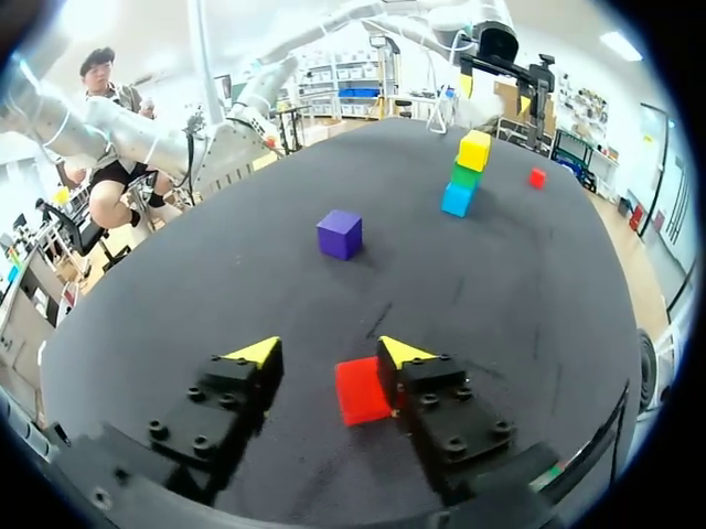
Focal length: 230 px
What's the range from the camera to the spot at pixel (x=321, y=109)? Measure in millimeters.

4624

What's the range from the camera to the spot at pixel (x=137, y=279)? Measure in millimeters.

207

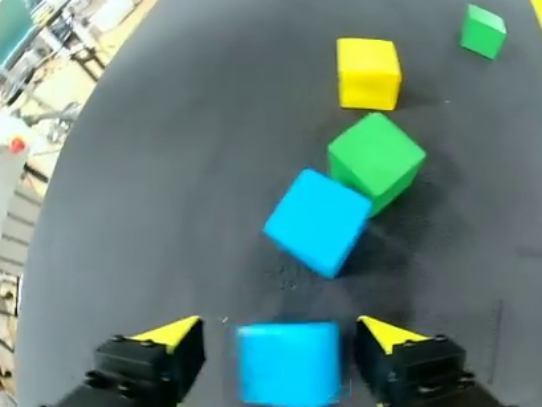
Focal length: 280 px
What's the range from the camera to the spot at pixel (x=281, y=377)? Measure in millimeters.

83

What's the range from the camera to the spot at pixel (x=335, y=1)? Measure in millimeters.

198

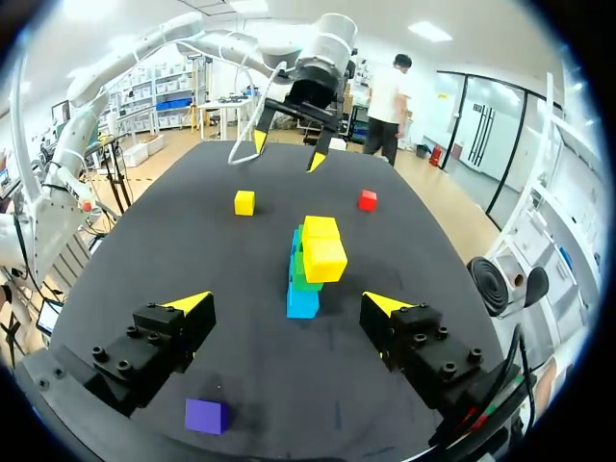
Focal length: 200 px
What's the range from the camera to the spot at pixel (x=443, y=320)? Measure in millimeters.

203

What's the range from the camera to the spot at pixel (x=370, y=166)? Measure in millimeters.

597

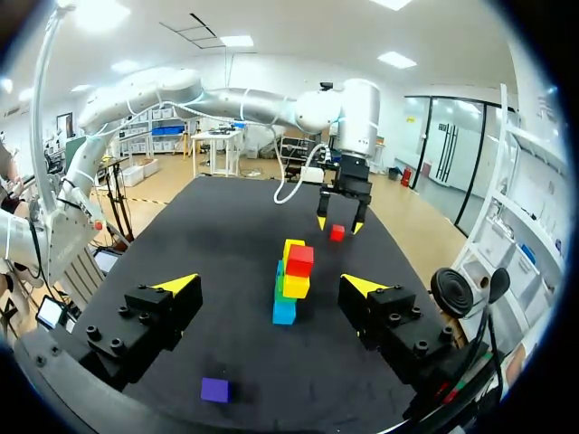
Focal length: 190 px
What's the range from the camera to the spot at pixel (x=164, y=228)? Measure in millimeters.

418

What's the range from the camera to the spot at pixel (x=271, y=148)? Measure in millimeters.

4182

